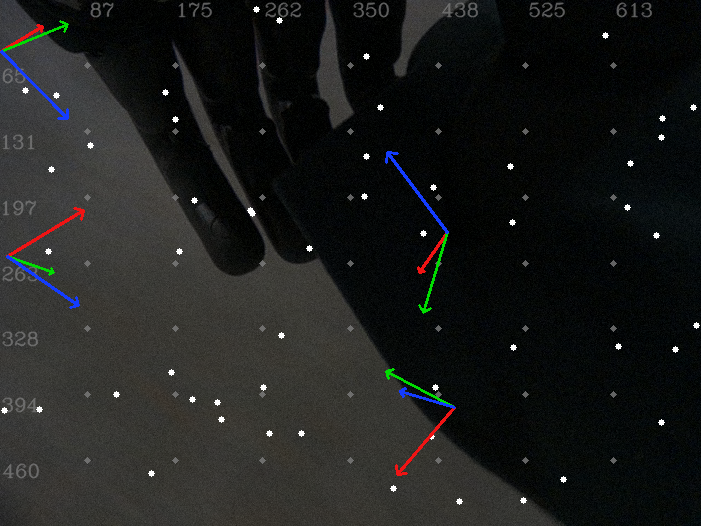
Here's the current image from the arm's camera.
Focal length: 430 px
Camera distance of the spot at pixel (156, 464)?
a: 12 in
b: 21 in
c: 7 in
b
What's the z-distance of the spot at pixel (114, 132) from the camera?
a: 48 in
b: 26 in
b
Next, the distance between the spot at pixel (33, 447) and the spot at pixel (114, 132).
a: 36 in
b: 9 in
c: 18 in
c
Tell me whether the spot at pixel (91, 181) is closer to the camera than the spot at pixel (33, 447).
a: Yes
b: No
b
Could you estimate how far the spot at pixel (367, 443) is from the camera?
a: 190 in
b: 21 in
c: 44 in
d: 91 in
b
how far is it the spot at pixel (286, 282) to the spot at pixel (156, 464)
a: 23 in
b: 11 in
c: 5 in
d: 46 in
b
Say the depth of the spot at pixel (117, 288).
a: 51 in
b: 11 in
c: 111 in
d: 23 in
d
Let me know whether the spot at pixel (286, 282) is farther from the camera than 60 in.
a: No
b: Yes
a
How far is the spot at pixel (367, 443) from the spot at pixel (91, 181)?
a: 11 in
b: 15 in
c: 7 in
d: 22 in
d
